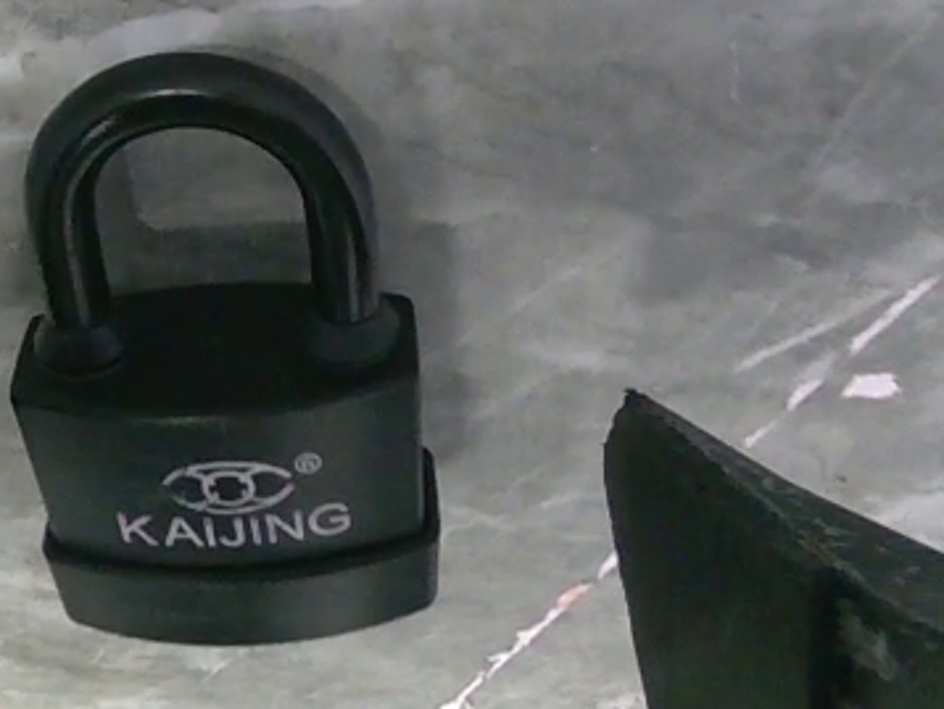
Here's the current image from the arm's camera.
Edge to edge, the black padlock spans 0.052 m.
